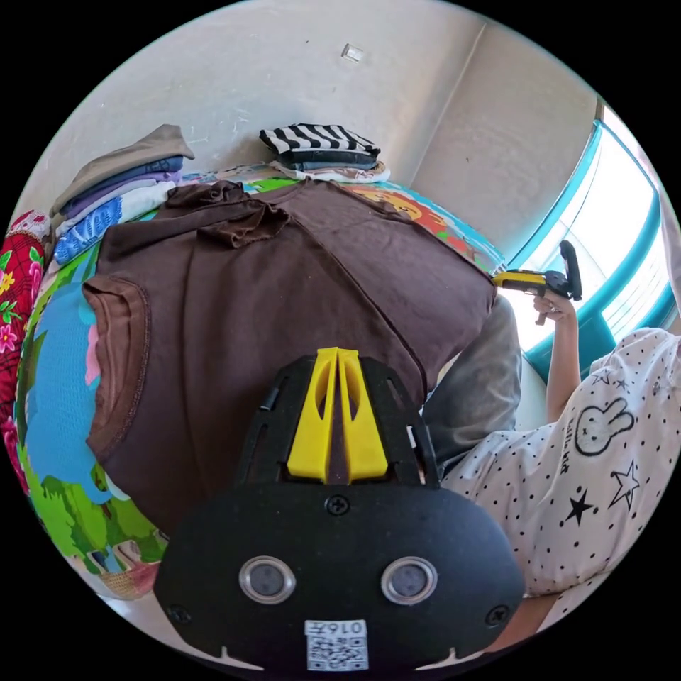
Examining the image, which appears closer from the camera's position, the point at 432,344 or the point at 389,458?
the point at 389,458

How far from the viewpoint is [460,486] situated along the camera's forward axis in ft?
0.884

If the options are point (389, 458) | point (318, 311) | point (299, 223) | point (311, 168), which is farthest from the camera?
point (311, 168)

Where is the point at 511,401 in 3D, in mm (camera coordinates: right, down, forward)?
(425, 136, 383)

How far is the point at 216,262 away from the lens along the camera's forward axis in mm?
229

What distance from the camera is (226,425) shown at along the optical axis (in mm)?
145

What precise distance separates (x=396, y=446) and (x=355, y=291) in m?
0.213

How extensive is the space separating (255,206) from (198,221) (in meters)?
0.118

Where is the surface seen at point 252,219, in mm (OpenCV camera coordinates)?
(-153, -216, 279)

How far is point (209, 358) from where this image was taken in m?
0.168

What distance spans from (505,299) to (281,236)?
1.866 ft

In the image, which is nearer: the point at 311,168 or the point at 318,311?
the point at 318,311

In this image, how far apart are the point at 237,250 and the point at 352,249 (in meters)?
0.180

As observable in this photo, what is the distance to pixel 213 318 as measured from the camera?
0.617ft

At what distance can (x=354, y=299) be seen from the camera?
24.3 cm

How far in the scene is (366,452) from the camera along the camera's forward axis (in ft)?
0.216

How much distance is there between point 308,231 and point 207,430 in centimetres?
32.3

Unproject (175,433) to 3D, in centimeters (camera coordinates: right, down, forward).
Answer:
(-14.8, 7.6, 12.9)

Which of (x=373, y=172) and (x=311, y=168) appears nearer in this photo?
(x=311, y=168)

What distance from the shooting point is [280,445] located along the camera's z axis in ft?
0.219

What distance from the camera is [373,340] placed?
0.727 ft

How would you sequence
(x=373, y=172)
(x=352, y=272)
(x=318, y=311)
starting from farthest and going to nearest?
(x=373, y=172)
(x=352, y=272)
(x=318, y=311)

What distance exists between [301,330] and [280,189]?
0.475m
